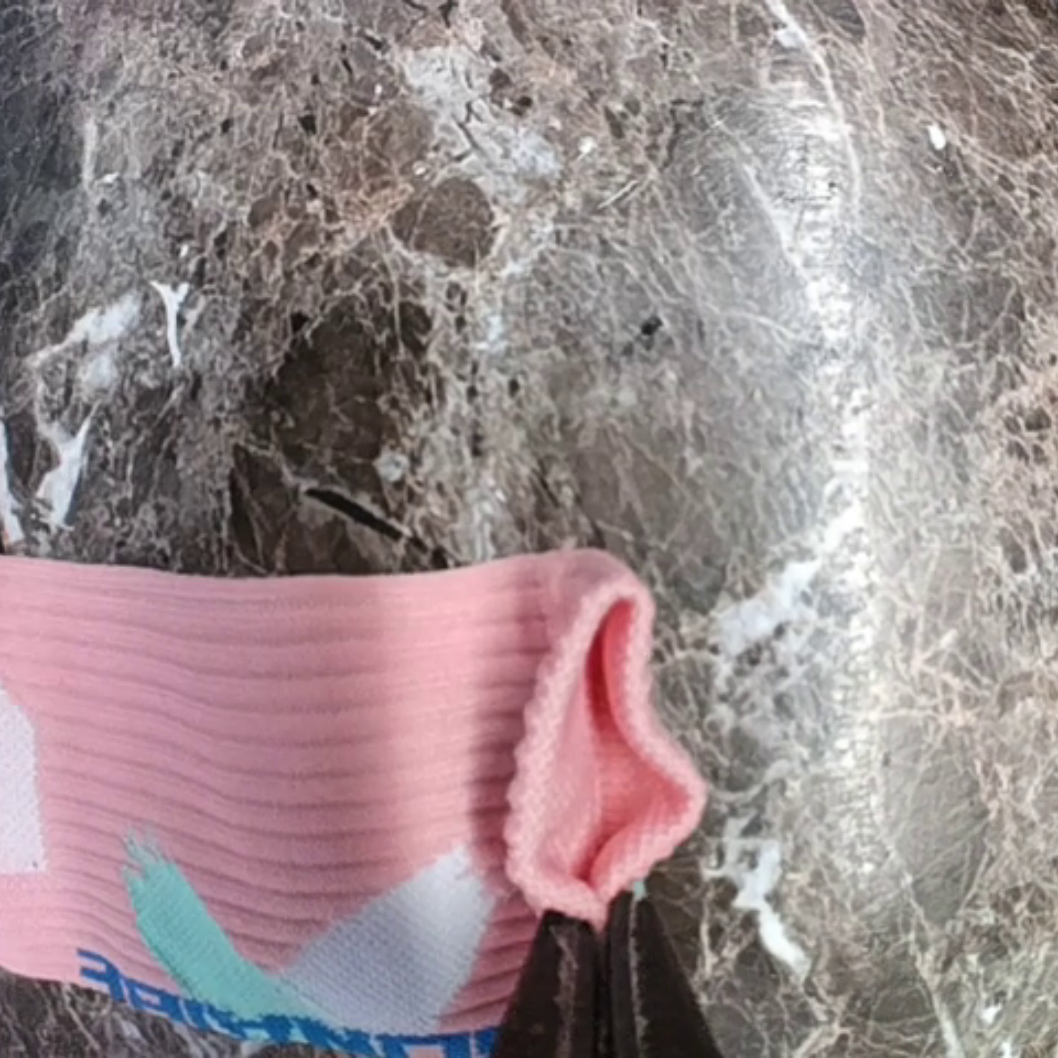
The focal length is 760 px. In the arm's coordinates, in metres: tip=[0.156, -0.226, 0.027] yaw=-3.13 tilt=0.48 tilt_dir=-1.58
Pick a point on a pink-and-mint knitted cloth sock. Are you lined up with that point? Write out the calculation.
Pink-and-mint knitted cloth sock: at (287, 810)
Going straight down, the gripper lands at: (601, 884)
Offset right in the picture: about -0.046 m
Offset up in the picture: about 0.015 m
Picture right, in the arm's axes = (cos(yaw), sin(yaw)) = (cos(-3.13), sin(-3.13)) = (-1.000, -0.012)
Picture up, in the arm's axes = (-sin(yaw), cos(yaw)) = (0.012, -1.000)
Move = offset right * picture right + offset up * picture up = -0.046 * (-1.000, -0.012) + 0.015 * (0.012, -1.000) = (0.046, -0.014) m
Target = tip + move = (0.156, -0.226) + (0.046, -0.014) = (0.202, -0.240) m
Distance to move = sqrt(0.046^2 + (-0.014)^2) = 0.048 m
Lined up (within 0.02 m)? 0.048 >= 0.02, so no
